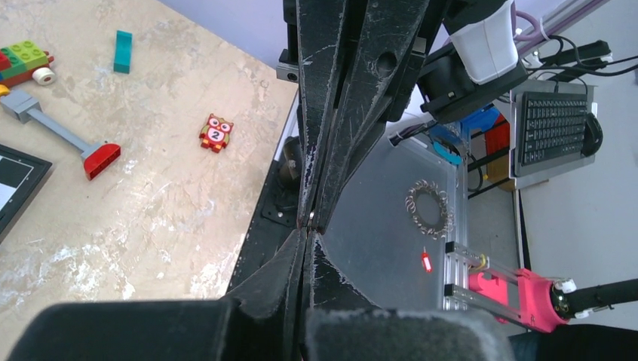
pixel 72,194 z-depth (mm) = 495
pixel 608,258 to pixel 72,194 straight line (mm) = 2654
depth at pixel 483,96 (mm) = 426
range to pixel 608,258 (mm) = 1954
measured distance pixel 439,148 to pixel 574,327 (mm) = 598
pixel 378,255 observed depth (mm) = 733
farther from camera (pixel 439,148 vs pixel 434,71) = pixel 439,148
